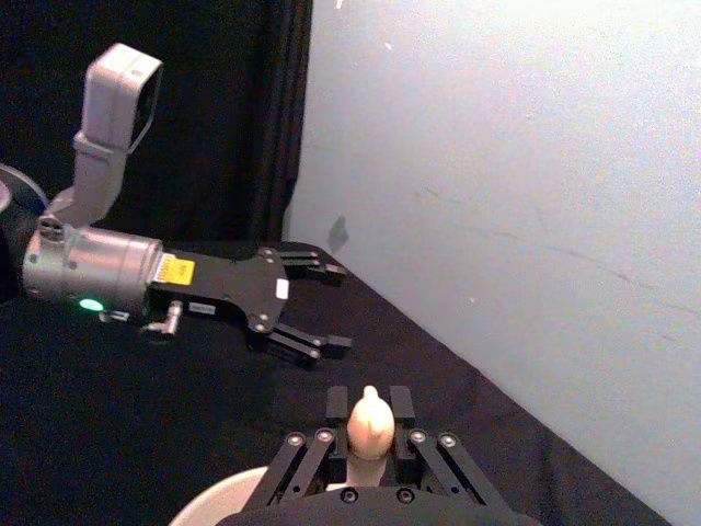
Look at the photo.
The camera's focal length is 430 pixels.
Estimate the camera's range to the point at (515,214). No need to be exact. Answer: Around 485 millimeters.
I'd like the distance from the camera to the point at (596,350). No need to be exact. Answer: Around 414 millimeters.
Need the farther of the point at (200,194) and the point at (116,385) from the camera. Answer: The point at (200,194).
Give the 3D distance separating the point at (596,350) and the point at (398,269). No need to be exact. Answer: Around 308 millimeters.
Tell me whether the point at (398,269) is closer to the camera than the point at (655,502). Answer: No.
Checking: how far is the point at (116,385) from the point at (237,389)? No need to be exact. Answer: Around 107 millimeters.
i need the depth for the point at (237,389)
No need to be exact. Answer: Around 417 millimeters.
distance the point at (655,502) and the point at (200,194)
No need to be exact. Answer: Around 864 millimeters.
